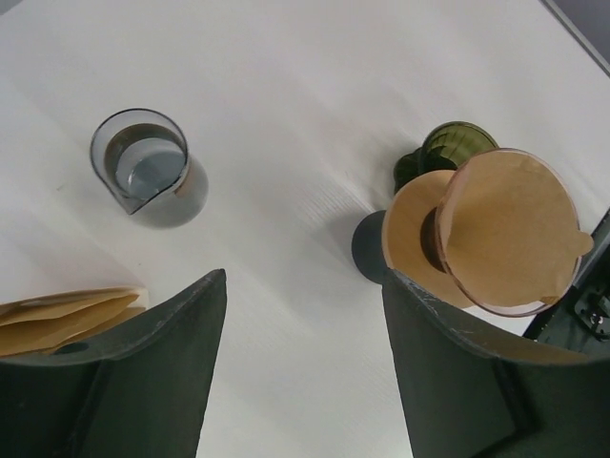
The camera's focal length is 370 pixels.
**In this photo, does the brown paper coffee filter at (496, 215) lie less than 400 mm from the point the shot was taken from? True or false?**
true

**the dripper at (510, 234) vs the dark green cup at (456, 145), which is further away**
dark green cup

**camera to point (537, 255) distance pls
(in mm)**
264

